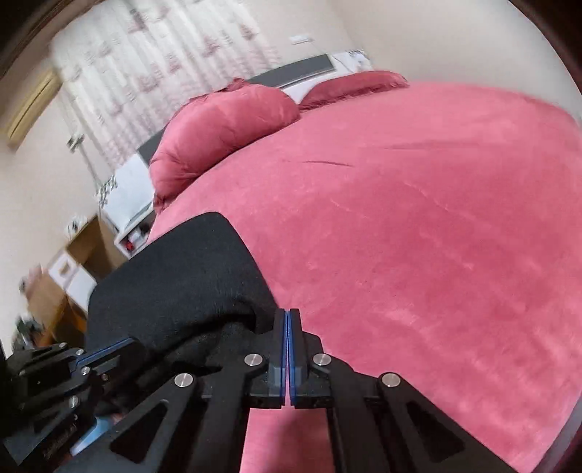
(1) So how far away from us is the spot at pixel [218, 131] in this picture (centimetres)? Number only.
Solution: 100.0
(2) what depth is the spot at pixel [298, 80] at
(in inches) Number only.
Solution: 65.0
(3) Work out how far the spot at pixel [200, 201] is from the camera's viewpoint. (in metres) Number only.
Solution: 0.621
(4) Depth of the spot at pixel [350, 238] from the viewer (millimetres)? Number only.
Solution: 244
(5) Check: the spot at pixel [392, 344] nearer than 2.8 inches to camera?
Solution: No.
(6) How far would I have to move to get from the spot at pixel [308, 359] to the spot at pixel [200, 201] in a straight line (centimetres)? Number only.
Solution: 63.1
